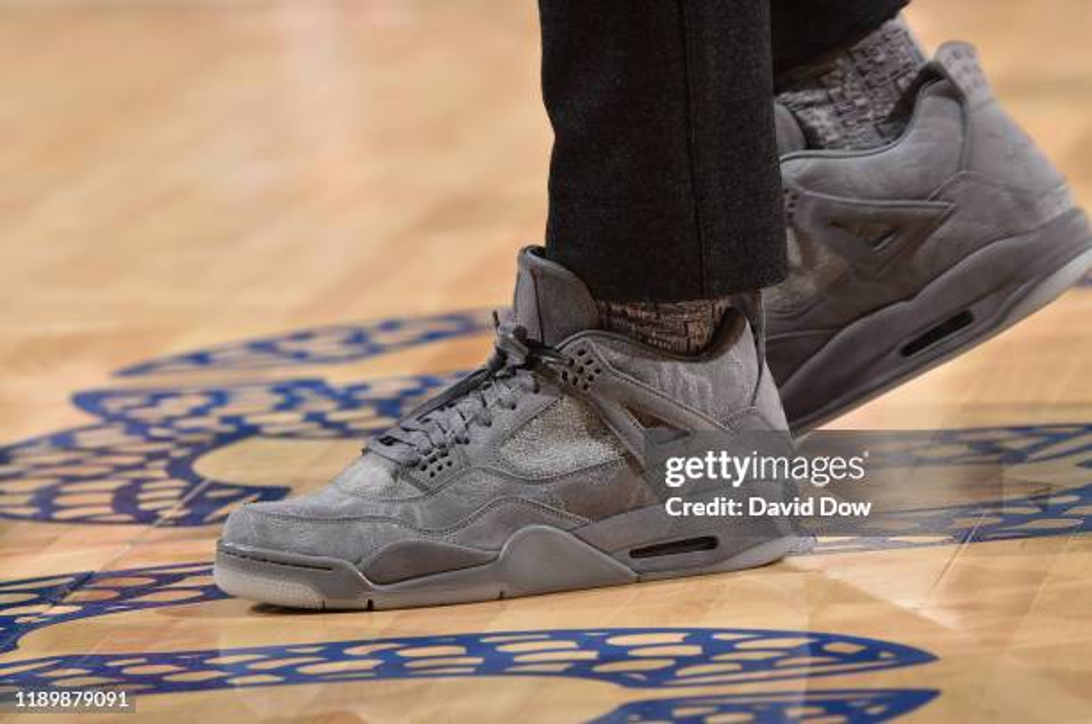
Input: I'd like the distance from the camera to the sneaker heel tab at (757, 330). Round it. Reply in plain English.
Output: The distance between the camera and the sneaker heel tab at (757, 330) comes out to 6 ft.
Input: Estimate how far from the lens the patterned sock at (855, 90) is. Round it. Reply in plain English.
Output: The patterned sock at (855, 90) has a depth from the camera of 6 ft.
Input: What's the z-distance of the grey sneaker at (521, 475) from the camera? Round it. Reply in plain English.
Output: The grey sneaker at (521, 475) lies at roughly 6 ft from the camera.
Input: How far is the mesh panel on sneaker at (561, 443) from me, looking through this camera? Round it. Reply in plain English.
Output: The distance from the camera to the mesh panel on sneaker at (561, 443) is 6 ft.
Input: Give the depth of the point at (741, 494) relative to the camera. Round it. Reply in plain English.
Output: The point at (741, 494) sits 6 ft from the camera.
Input: From the viewpoint of this shot, is the rubber outsole at (466, 585) under 3 ft away? Yes or no?
Output: No.
